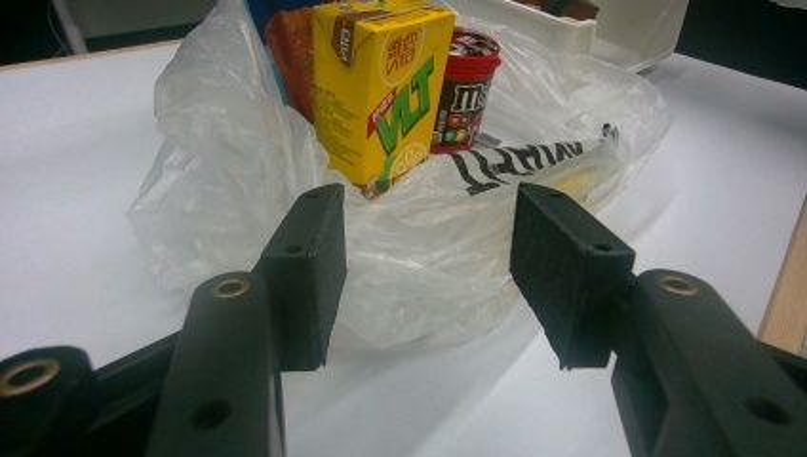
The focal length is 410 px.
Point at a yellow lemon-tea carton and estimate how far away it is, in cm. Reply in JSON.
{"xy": [381, 90], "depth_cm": 20.2}
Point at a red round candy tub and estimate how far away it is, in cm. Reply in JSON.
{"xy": [465, 90], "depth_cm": 27.2}
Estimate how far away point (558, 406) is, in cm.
17.3
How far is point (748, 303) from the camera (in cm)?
23.3
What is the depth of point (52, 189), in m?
0.23
